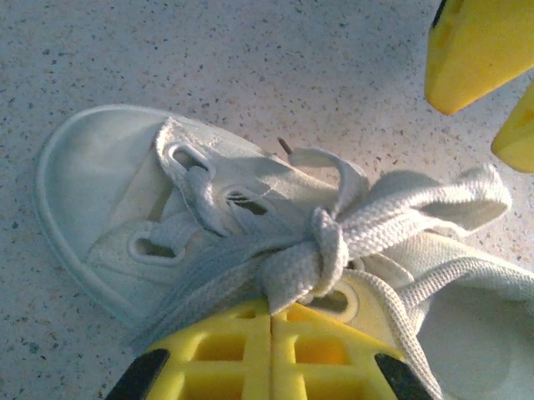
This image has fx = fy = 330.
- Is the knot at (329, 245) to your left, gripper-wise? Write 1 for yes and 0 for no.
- 0
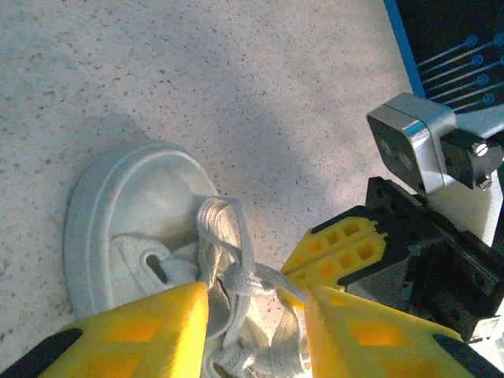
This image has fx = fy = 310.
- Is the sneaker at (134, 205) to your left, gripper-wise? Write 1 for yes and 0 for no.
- 1
